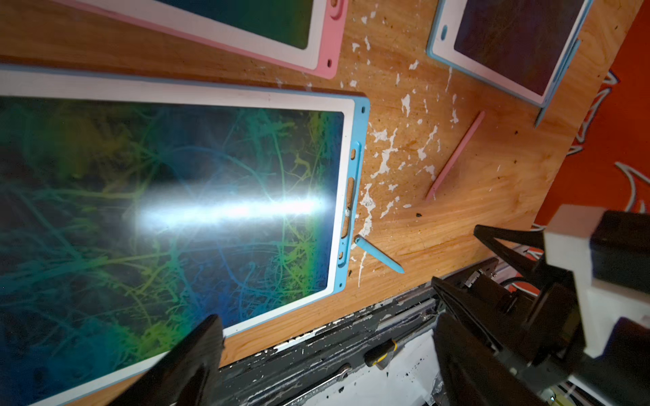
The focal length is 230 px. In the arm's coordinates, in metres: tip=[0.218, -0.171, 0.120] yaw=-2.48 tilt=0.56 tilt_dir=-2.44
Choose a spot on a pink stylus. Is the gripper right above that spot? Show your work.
Pink stylus: pixel (456, 156)
Spot straight below the gripper: (257, 216)
Gap right in the image ≈ 0.240 m
Gap up in the image ≈ 0.009 m
Image right, in the arm's axes = (cos(yaw), sin(yaw)) = (cos(-2.48), sin(-2.48)) = (-0.789, -0.614)
Image up, in the arm's axes = (-sin(yaw), cos(yaw)) = (0.614, -0.789)
Move = gap right · image right + gap up · image up = 0.240 · (-0.789, -0.614) + 0.009 · (0.614, -0.789) = (-0.184, -0.154) m
Target = tip + move = (0.218, -0.171) + (-0.184, -0.154) = (0.034, -0.325) m
Distance to move = √((-0.184)² + (-0.154)²) = 0.240 m
Lined up (within 0.02 m)? 0.240 ≥ 0.02, so no
